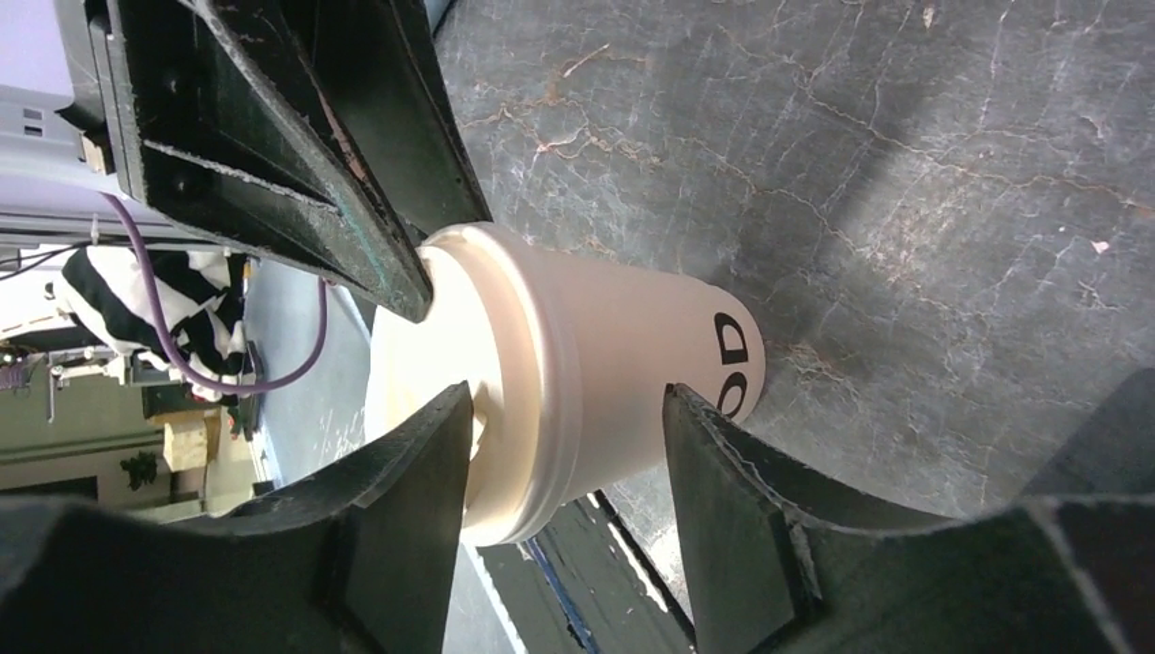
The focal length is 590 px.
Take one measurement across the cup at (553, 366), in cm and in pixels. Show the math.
True size ≈ 7.9 cm
Edge pixels: (475, 224), (616, 479)
Size in pixels = √((616 − 475)² + (479 − 224)²) = 291 px
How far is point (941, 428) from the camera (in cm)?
17.1
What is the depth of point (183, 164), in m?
0.158
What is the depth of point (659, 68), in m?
0.249
